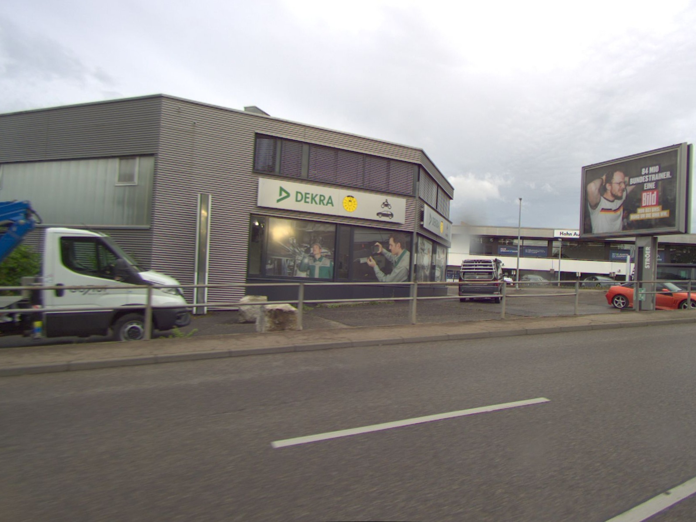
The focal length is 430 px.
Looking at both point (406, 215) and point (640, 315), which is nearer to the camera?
point (640, 315)

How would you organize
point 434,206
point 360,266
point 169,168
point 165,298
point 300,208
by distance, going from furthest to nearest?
point 434,206
point 360,266
point 300,208
point 169,168
point 165,298

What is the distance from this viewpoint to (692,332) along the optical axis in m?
8.83

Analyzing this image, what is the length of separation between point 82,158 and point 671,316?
64.8ft

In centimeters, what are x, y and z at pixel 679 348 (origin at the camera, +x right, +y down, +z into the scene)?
(585, 148, 723)

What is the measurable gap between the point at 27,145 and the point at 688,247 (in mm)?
65997

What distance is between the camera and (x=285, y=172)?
16434 mm

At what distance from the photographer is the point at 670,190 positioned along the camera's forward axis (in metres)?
13.1

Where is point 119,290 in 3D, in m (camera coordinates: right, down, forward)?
(-4.21, 0.52, 8.17)

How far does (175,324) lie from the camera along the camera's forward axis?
8.52 metres

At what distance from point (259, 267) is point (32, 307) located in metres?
13.4

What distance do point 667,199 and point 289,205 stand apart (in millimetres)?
13050

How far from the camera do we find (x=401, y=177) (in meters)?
18.8

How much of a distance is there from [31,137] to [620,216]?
2257 centimetres

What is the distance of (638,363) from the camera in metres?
6.15

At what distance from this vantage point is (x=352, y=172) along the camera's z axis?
57.5 ft

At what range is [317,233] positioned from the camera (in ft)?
55.7

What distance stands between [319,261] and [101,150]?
8611 millimetres

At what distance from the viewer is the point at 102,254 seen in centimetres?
801

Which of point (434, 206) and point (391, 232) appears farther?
point (434, 206)

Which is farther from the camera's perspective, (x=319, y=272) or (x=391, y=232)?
(x=391, y=232)

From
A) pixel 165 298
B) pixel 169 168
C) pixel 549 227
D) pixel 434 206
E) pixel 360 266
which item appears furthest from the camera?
pixel 549 227

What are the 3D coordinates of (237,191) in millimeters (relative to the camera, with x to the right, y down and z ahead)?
(-3953, -2403, 15675)
